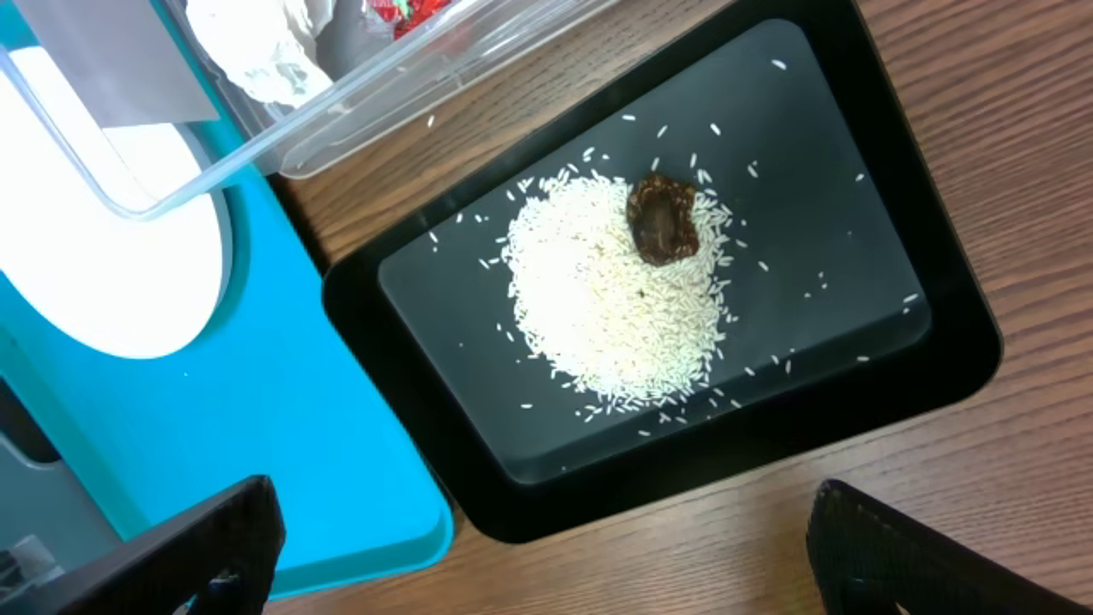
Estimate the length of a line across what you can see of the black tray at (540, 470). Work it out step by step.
Actual size ≈ 27.0 cm
Edge pixels: (389, 401), (924, 167)
Apparent size = √((924 - 389)² + (401 - 167)²) = 584 px
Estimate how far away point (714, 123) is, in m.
0.250
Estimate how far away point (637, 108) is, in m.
0.255
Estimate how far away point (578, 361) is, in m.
0.308
